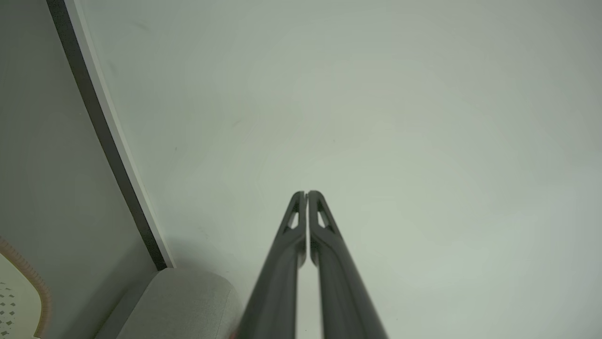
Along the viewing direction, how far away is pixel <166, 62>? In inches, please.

19.6 in

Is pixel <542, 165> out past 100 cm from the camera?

no

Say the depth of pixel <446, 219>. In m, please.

0.724 m

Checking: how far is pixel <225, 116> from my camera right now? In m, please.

0.557 m

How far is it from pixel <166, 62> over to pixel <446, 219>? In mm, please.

886 mm

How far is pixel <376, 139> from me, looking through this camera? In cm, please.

59.2 cm

